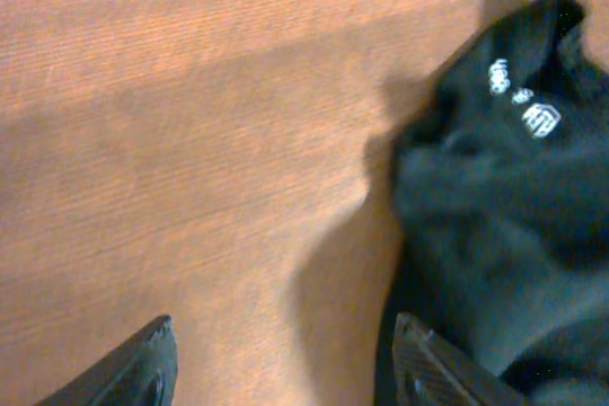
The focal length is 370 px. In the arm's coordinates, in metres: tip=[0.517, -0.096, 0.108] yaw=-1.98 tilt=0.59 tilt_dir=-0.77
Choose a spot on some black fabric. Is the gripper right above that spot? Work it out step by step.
Black fabric: pixel (520, 168)
Spot straight below the gripper: (238, 281)
Offset right in the image ≈ 0.185 m
Offset up in the image ≈ 0.073 m
Image right, in the arm's axes = (cos(yaw), sin(yaw)) = (cos(-1.98), sin(-1.98)) = (-0.398, -0.917)
Image up, in the arm's axes = (-sin(yaw), cos(yaw)) = (0.917, -0.398)
Move = offset right × image right + offset up × image up = 0.185 × (-0.398, -0.917) + 0.073 × (0.917, -0.398) = (-0.007, -0.199) m
New position = tip + move = (0.517, -0.096) + (-0.007, -0.199) = (0.510, -0.295) m
Length of the move = √((-0.007)² + (-0.199)²) = 0.199 m
Lined up (within 0.02 m)? 0.199 ≥ 0.02, so no
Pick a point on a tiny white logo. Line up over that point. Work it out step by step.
Tiny white logo: pixel (501, 84)
Spot straight below the gripper: (238, 281)
Offset right in the image ≈ 0.168 m
Offset up in the image ≈ 0.127 m
Image right, in the arm's axes = (cos(yaw), sin(yaw)) = (cos(-1.98), sin(-1.98)) = (-0.398, -0.917)
Image up, in the arm's axes = (-sin(yaw), cos(yaw)) = (0.917, -0.398)
Move = offset right × image right + offset up × image up = 0.168 × (-0.398, -0.917) + 0.127 × (0.917, -0.398) = (0.050, -0.205) m
New position = tip + move = (0.517, -0.096) + (0.050, -0.205) = (0.567, -0.301) m
Length of the move = √(0.050² + (-0.205)²) = 0.211 m
Lined up to begin with (within 0.02 m)? 0.211 ≥ 0.02, so no
